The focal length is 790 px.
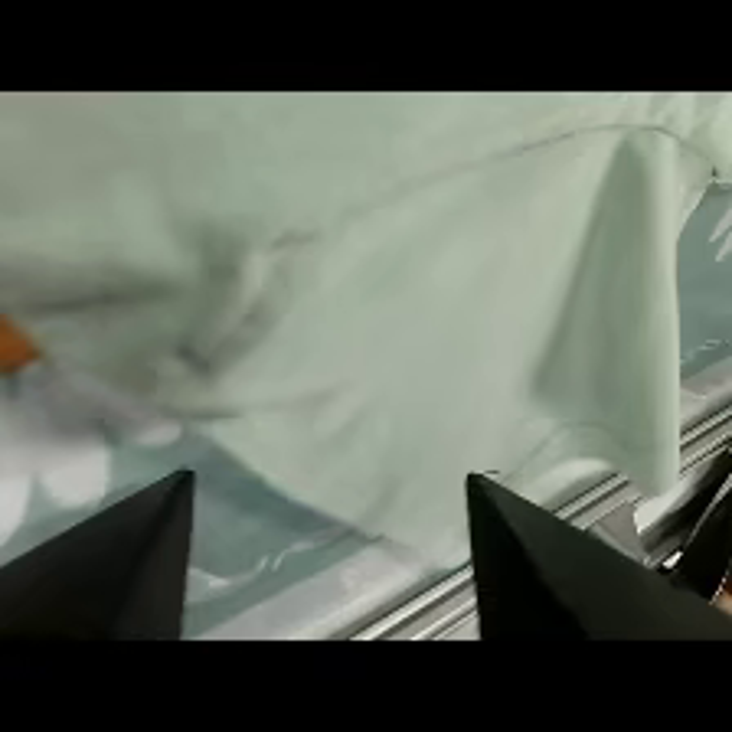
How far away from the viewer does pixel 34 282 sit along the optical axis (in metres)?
0.136

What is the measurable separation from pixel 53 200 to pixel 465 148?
0.101 meters

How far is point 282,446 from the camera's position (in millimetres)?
213

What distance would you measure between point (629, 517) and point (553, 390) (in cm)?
14.7

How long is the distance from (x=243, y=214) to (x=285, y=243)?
0.015 m

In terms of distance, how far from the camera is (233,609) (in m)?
0.244

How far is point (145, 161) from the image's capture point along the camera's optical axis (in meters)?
0.136

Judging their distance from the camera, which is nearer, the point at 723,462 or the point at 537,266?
the point at 537,266

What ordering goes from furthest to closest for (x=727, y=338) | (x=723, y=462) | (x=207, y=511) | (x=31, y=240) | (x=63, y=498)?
(x=723, y=462) → (x=727, y=338) → (x=207, y=511) → (x=63, y=498) → (x=31, y=240)

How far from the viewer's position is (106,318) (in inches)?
5.91

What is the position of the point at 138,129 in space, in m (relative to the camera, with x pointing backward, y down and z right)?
(-0.132, -0.042, -0.034)

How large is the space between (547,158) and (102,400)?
0.437 feet

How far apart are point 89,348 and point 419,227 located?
0.087 metres

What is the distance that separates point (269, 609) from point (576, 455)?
0.501 ft

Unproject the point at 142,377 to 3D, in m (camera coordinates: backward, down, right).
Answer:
(-0.165, 0.000, -0.042)

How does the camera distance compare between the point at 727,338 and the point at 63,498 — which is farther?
the point at 727,338

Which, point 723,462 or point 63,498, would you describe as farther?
point 723,462

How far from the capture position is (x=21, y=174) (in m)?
0.124

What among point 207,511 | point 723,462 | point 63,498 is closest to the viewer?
point 63,498

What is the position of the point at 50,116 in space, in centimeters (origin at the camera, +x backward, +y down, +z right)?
(-12.2, -4.1, -4.5)

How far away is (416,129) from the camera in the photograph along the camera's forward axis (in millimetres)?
175

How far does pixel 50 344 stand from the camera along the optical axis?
146 millimetres

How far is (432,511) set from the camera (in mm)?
293
